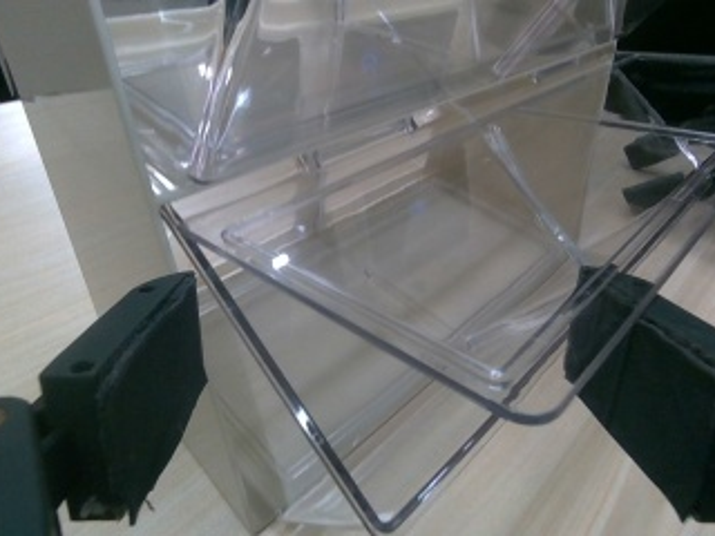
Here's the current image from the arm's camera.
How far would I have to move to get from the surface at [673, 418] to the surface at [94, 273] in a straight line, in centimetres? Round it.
approximately 18 centimetres
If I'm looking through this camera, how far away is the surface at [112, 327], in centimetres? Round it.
approximately 7 centimetres
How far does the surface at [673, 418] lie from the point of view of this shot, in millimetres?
approximately 73 millimetres
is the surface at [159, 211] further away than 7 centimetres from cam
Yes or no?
yes
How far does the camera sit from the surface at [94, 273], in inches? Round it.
approximately 7 inches
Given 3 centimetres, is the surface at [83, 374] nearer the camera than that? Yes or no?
no
